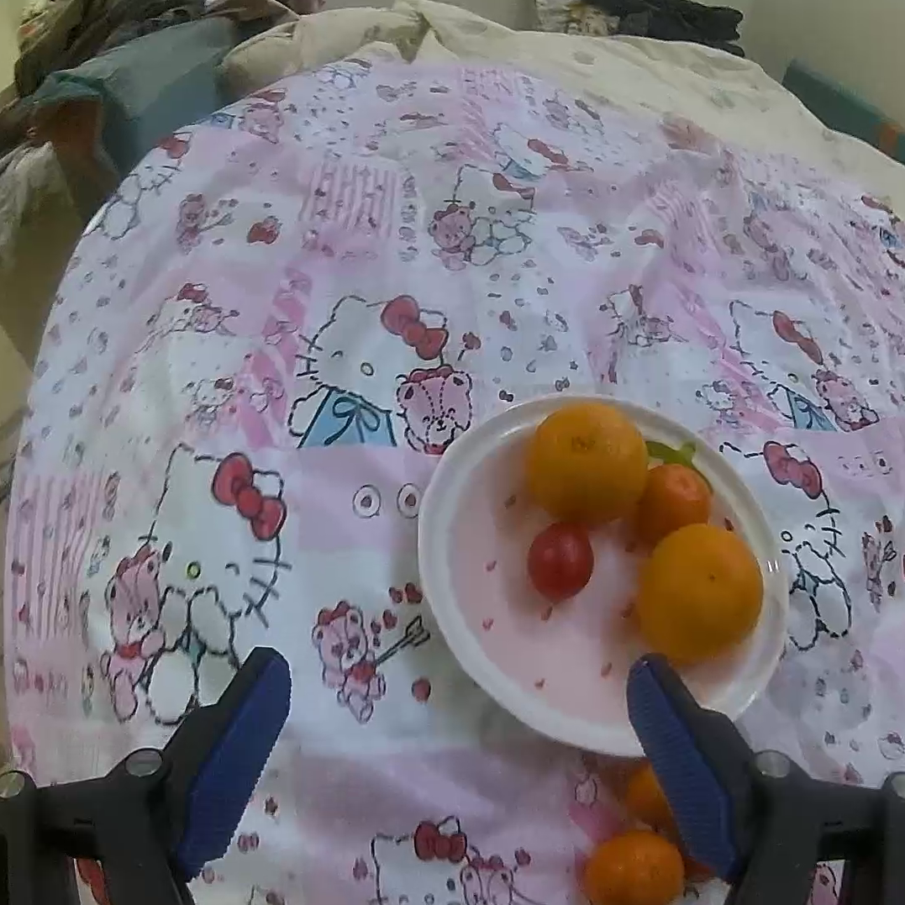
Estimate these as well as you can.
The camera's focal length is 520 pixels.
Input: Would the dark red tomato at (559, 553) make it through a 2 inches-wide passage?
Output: yes
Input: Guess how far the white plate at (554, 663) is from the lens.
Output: It's roughly 23.3 centimetres from the lens.
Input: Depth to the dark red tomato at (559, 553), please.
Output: Depth: 23.8 centimetres.
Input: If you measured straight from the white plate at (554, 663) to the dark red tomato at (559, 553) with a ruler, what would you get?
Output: My estimate is 5.2 centimetres.
